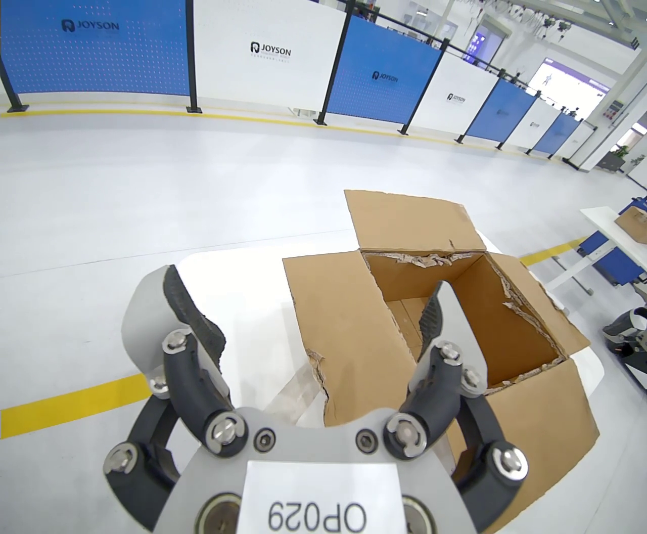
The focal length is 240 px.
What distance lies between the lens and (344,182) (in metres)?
2.152

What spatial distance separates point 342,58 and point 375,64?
0.420 meters

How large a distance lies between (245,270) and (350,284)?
0.823 feet

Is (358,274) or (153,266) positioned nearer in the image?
(358,274)

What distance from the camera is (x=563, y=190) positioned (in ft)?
12.543

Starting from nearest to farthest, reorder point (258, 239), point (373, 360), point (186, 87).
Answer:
1. point (373, 360)
2. point (258, 239)
3. point (186, 87)

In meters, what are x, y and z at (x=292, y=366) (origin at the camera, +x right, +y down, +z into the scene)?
(-0.035, 0.153, 0.392)

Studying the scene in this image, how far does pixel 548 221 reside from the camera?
277.5 cm

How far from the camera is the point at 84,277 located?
105.1 cm

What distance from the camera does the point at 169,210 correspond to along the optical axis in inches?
56.19

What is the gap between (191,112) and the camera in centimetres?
229.7

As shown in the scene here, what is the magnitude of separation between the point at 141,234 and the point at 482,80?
4.590 m

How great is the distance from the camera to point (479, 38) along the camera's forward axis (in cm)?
304.4

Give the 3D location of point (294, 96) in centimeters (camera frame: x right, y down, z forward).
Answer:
(-21.7, -194.5, 260.9)

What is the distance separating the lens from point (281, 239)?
4.960ft

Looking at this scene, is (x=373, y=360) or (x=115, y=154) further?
(x=115, y=154)

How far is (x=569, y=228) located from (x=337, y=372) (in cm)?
416.7

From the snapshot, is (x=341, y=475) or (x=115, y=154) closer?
(x=341, y=475)

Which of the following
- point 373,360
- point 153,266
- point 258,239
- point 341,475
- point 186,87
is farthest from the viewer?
point 186,87

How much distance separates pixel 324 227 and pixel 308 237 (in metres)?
0.176

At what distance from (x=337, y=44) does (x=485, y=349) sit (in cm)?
311.7

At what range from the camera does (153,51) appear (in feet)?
6.094

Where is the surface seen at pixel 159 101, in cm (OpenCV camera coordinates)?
(-146.5, -162.9, 218.4)
